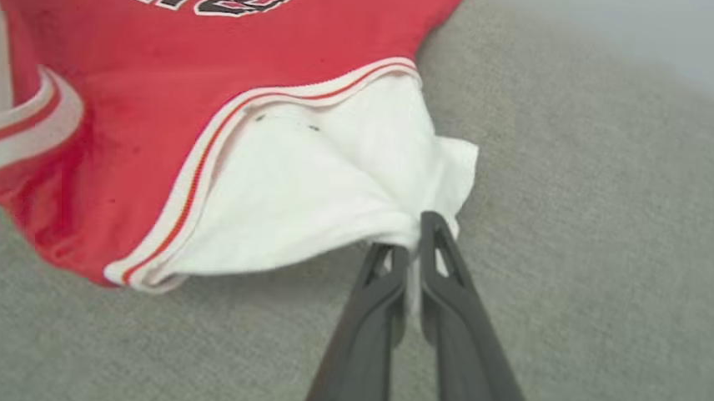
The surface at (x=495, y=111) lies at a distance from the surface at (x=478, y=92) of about 1.6 cm.
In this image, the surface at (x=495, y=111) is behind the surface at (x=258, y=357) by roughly 6.5 cm.
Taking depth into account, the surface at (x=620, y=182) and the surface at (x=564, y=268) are 6.9 cm apart.
